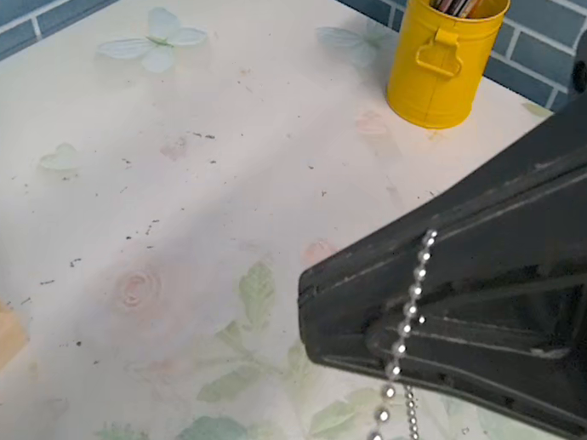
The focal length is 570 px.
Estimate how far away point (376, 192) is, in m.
0.518
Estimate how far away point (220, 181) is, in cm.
50.9
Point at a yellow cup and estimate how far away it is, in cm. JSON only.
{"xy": [443, 52], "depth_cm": 51.5}
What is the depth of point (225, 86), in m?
0.584
